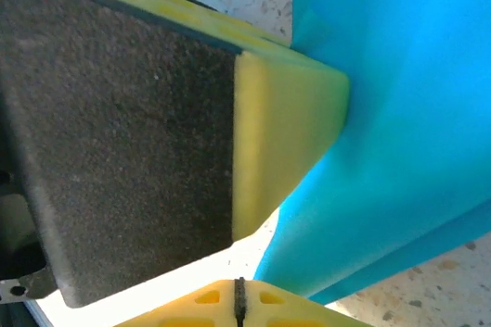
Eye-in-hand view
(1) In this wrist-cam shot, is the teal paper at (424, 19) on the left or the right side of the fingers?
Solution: Pretty sure it's right.
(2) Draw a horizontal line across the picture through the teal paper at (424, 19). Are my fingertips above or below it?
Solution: In the picture, the fingertips are below the teal paper at (424, 19).
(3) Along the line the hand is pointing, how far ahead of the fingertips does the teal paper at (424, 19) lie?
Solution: Around 0.007 m forward.
